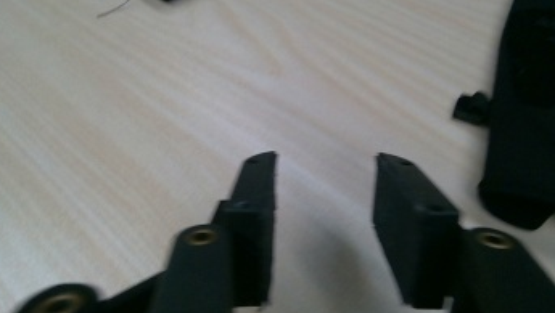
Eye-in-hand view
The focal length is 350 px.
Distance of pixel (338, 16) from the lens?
18.5cm
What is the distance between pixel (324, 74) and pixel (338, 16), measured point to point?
4.1cm
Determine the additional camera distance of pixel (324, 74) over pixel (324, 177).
2.5cm
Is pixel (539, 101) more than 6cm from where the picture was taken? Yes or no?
Yes
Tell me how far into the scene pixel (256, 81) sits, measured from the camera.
16.5cm
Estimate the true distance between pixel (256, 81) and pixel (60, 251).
10.5cm
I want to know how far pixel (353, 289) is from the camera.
12.1cm
